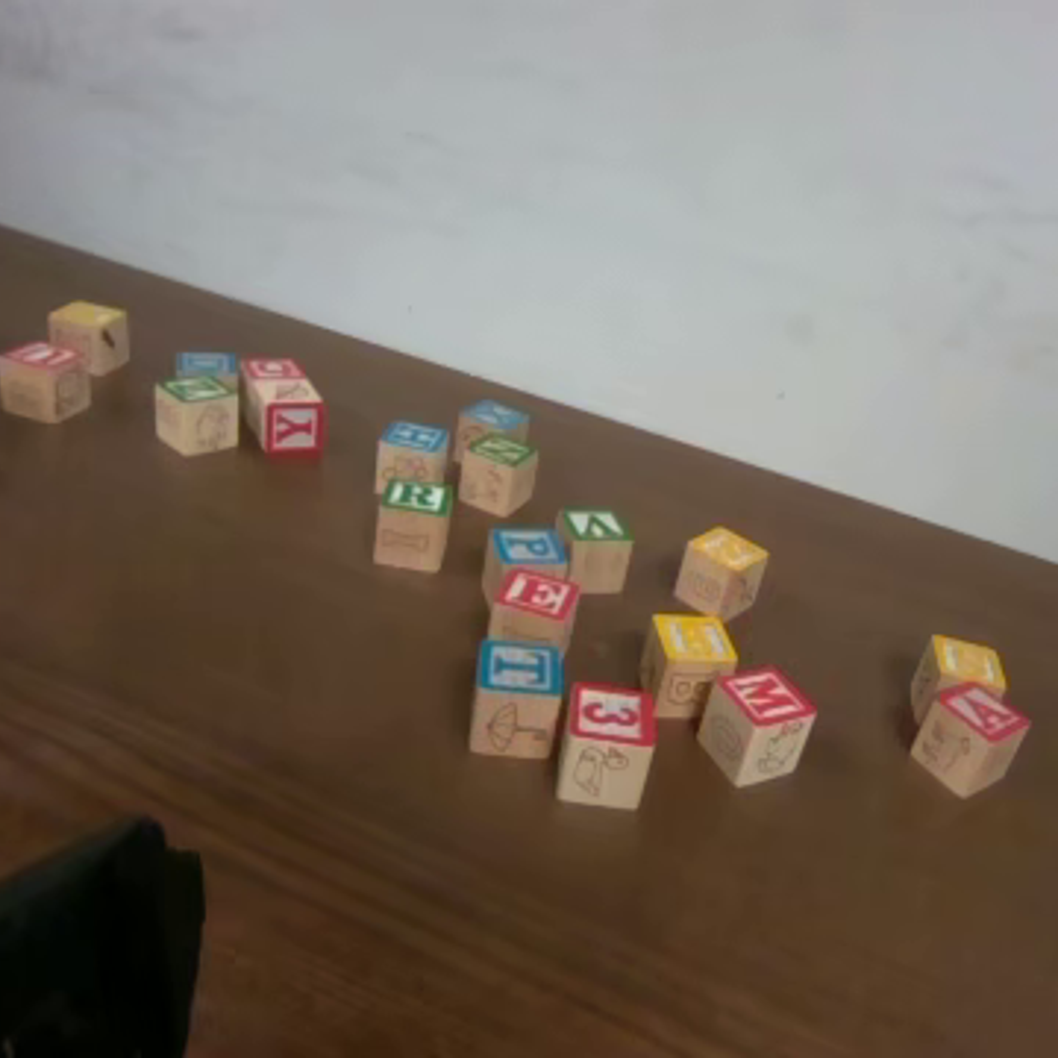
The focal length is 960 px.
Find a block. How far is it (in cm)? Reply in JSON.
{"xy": [609, 733], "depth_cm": 32.9}
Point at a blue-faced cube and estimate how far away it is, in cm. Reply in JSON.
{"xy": [412, 445], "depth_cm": 48.6}
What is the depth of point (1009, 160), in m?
0.517
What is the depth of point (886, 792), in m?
0.379
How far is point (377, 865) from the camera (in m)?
0.297
